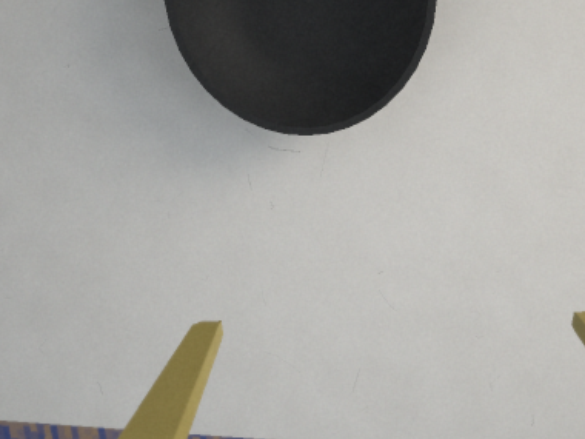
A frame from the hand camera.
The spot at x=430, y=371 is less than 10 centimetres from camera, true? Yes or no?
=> No
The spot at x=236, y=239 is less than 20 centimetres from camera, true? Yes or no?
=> No
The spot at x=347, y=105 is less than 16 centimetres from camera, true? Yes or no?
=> No
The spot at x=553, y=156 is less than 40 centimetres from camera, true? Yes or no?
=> Yes
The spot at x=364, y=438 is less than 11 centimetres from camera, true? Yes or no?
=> No
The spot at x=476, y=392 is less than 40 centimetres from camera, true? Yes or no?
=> Yes
